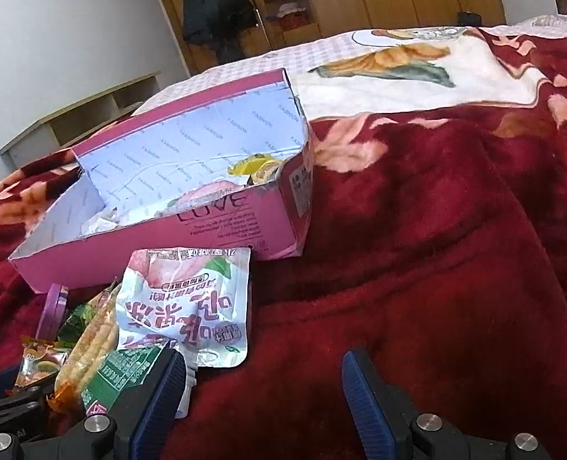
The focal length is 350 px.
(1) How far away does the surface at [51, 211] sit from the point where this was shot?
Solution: 32.2cm
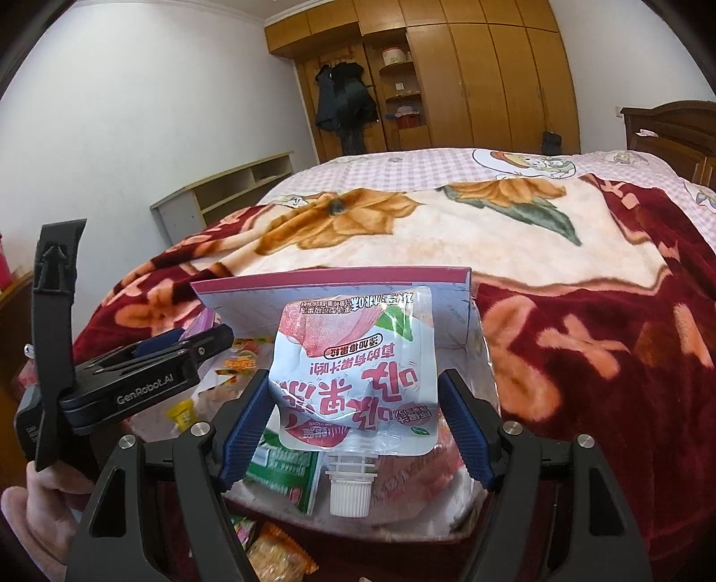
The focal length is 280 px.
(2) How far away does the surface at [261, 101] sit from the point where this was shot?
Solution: 203.6cm
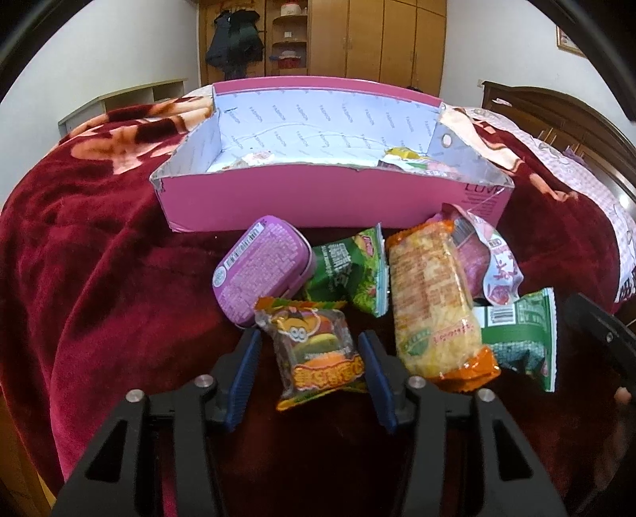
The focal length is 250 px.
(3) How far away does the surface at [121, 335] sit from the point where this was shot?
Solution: 10.2cm
